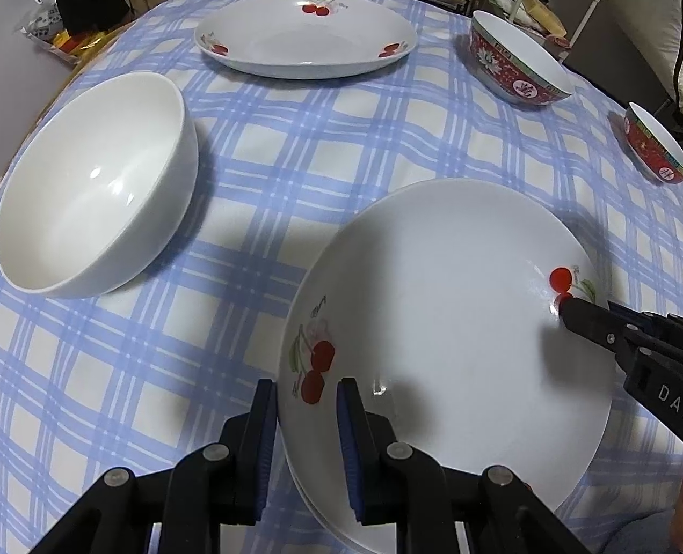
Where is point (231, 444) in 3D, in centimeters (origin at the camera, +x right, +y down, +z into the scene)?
(-3.0, 4.6, 8.0)

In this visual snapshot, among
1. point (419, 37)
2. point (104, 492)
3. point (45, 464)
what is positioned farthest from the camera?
point (419, 37)

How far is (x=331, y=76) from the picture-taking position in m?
0.207

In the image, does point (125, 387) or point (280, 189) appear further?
point (280, 189)

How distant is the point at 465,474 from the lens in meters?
0.073

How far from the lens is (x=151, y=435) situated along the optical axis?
142 millimetres

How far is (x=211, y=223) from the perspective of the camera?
0.598ft

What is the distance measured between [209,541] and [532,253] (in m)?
0.192

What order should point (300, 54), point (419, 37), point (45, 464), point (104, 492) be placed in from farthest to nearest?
point (419, 37), point (300, 54), point (45, 464), point (104, 492)

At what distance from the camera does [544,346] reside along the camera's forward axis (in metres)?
0.165

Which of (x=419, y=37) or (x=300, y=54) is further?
(x=419, y=37)

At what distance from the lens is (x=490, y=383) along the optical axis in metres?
0.160

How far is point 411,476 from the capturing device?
67 millimetres

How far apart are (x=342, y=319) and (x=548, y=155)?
0.229 meters

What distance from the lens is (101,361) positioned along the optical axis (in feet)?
0.490

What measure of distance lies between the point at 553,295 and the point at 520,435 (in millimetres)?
83

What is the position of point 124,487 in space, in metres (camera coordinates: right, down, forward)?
(-0.050, 0.049, 0.053)

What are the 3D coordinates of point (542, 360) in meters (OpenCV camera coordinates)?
(0.118, 0.045, 0.163)

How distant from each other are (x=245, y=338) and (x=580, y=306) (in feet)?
0.614

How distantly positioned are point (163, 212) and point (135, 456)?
0.432 feet

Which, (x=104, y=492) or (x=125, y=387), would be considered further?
(x=125, y=387)

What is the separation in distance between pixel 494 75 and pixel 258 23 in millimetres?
230

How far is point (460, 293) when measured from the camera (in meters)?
0.166
